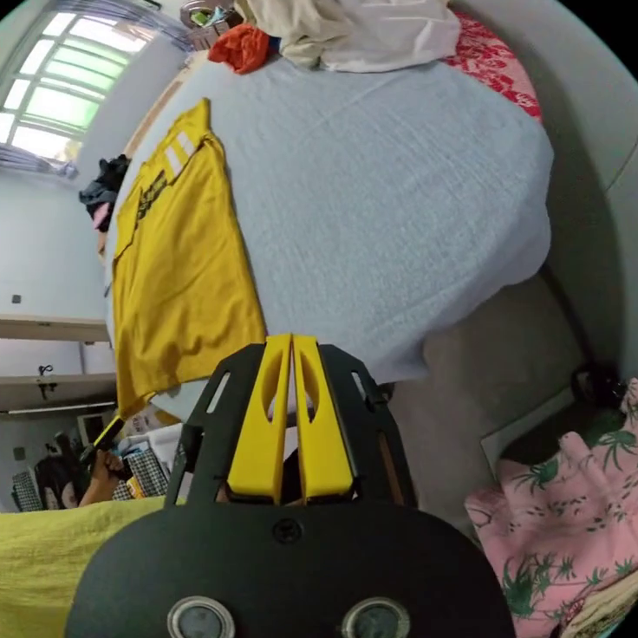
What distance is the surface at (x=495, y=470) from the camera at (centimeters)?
95.5
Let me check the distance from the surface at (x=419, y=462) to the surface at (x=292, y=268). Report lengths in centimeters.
134.8
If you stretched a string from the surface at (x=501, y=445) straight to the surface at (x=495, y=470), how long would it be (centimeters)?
14.4
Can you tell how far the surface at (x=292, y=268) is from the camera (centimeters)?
35.3
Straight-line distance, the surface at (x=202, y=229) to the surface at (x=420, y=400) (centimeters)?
127.1
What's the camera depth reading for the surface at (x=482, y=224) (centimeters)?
23.1
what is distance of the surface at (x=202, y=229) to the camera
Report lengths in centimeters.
46.9
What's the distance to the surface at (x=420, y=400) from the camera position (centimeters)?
121.7
